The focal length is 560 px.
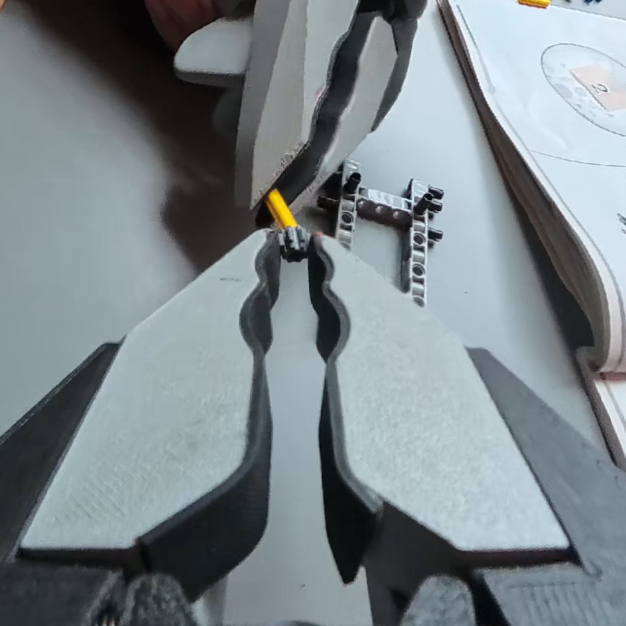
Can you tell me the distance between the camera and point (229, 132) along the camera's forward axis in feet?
0.663

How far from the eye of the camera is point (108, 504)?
2.72 inches

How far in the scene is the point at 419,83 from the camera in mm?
296

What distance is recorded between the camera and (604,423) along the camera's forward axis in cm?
22.5

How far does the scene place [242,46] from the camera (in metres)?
0.172

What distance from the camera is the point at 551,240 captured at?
0.828 feet

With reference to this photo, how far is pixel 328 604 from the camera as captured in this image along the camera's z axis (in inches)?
6.57

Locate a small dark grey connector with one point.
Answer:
(294, 243)
